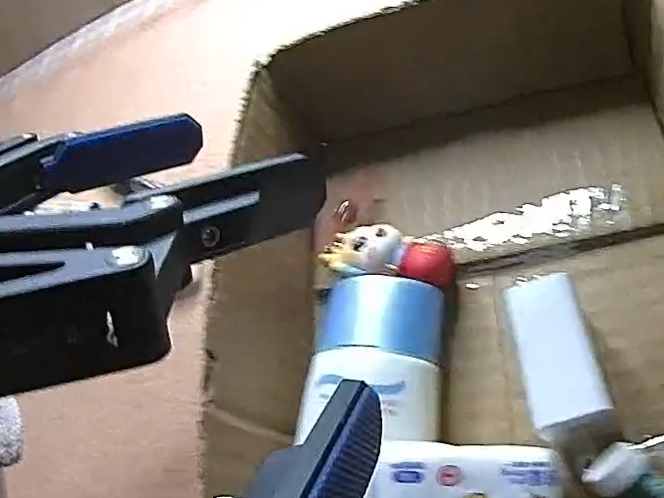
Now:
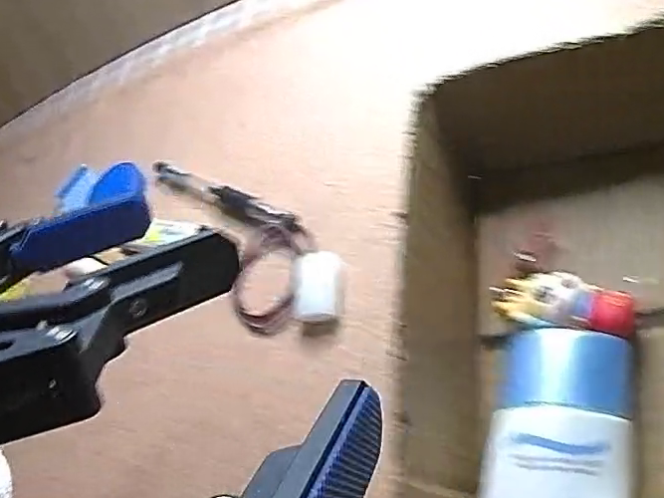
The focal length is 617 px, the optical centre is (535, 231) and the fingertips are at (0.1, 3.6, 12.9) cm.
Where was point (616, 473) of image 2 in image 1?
[417, 414]
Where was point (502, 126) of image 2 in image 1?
[338, 93]
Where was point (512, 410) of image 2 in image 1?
[325, 353]
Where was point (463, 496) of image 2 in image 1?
[280, 437]
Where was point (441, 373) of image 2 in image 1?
[258, 318]
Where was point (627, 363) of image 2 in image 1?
[441, 310]
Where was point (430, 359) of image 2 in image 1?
[247, 303]
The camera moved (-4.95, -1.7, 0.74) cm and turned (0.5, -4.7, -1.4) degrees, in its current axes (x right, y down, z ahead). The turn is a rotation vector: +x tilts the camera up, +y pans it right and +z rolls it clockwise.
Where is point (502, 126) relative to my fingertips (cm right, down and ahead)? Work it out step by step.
Same point in image 1: (338, 93)
Lens distortion: too large to triangulate
Estimated depth ≈ 25.7 cm
Right of the camera = (x − centre x) × depth ÷ focal length = (502 − 535) × 25.7 ÷ 617 = -1.4 cm
Down from the camera = (y − centre y) × depth ÷ focal length = (126 − 231) × 25.7 ÷ 617 = -4.4 cm
Offset = (right, down, depth) − fingertips = (-1.4, -4.4, 25.7) − (0.1, 3.6, 12.9) = (-1.5, -8.0, 12.8) cm
Would the fingertips close on that exact spot? no
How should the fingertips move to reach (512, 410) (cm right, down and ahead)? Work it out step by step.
Same point in image 1: (325, 353)
Lens distortion: too large to triangulate
Estimated depth ≈ 19.8 cm
Right of the camera ≈ -0.8 cm
Down from the camera ≈ 5.9 cm
Offset = (right, down, depth) − fingertips = (-0.8, 5.9, 19.8) − (0.1, 3.6, 12.9) = (-0.9, 2.3, 6.9) cm
Would the fingertips close on that exact spot? no
